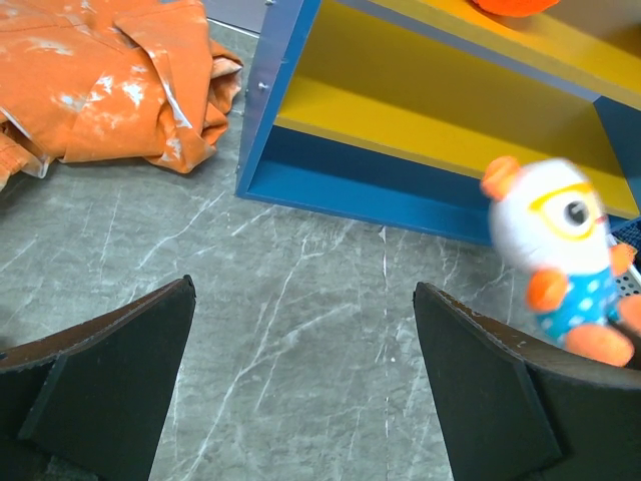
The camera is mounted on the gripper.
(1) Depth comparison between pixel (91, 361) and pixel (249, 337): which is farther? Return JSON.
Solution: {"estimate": "pixel (249, 337)"}
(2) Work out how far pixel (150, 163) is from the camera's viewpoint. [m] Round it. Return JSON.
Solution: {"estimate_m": 0.44}
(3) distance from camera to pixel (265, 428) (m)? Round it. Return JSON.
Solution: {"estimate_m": 0.37}
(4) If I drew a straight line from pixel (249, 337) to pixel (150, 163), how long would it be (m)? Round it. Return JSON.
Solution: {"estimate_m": 0.22}
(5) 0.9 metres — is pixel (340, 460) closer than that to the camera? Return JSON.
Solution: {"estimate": true}
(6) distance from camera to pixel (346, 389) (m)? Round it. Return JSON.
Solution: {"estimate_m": 0.41}
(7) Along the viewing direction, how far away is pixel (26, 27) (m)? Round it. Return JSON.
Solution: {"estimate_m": 0.37}
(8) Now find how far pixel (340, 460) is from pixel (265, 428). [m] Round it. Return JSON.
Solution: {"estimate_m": 0.08}
